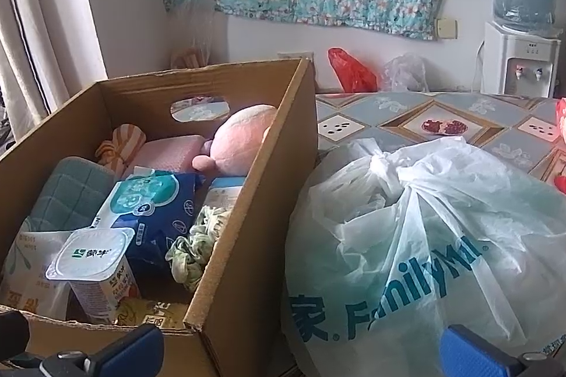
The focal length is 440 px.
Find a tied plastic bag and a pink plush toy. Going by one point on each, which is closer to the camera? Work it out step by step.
Tied plastic bag: pixel (434, 255), depth ≈ 23.7 cm
Pink plush toy: pixel (239, 140), depth ≈ 42.7 cm
Compare the depths: 23.7 < 42.7
Closer to the camera: tied plastic bag
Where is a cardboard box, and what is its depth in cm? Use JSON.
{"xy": [212, 372], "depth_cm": 19.2}
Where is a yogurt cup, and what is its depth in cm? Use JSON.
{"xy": [94, 255], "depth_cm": 30.3}
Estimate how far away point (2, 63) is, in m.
1.292
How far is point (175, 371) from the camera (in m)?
0.197
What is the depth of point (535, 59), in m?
1.447
